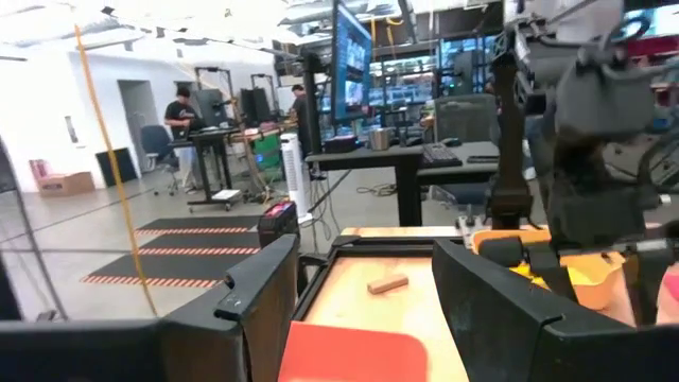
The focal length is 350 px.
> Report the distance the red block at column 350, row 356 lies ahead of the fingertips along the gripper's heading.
0.229 m
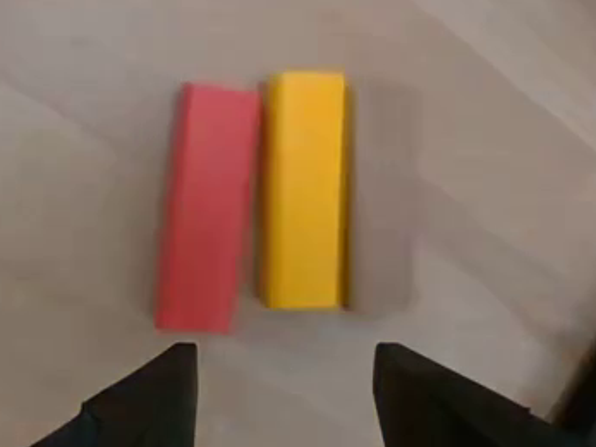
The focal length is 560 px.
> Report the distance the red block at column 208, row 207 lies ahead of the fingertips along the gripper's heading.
0.077 m
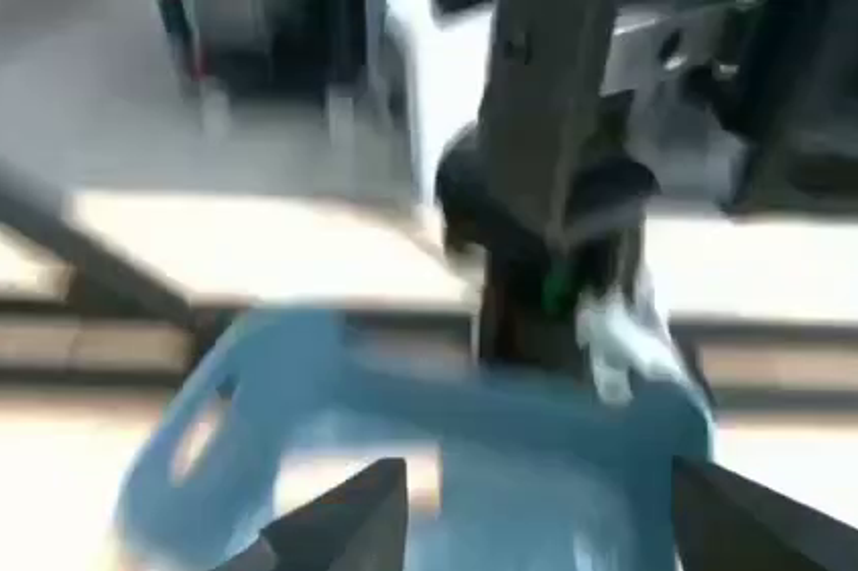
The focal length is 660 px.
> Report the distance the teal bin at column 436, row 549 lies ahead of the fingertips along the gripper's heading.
0.147 m
